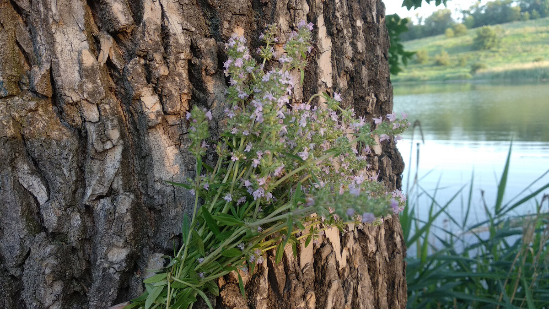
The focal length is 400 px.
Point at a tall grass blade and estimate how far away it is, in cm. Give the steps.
Location: (503, 182)
Endpoints: (496, 213), (511, 142)
Size in pixels = sqrt((511 - 496)**2 + (213 - 142)**2) = 73 px
True size ~ 25.0 cm
Distance from the camera = focal length * true size / size in pixels = 400 * 25.0 / 73 = 137.0 cm
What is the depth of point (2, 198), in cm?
74.8
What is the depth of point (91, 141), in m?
0.751
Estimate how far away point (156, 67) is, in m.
0.744
